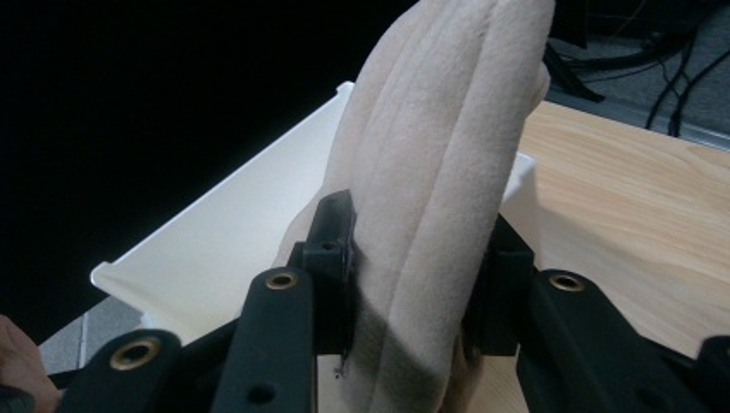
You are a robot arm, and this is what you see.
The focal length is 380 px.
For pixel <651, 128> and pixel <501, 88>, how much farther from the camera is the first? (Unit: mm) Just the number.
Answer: 1071
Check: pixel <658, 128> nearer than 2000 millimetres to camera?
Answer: Yep
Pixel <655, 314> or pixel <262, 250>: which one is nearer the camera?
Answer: pixel <655, 314>
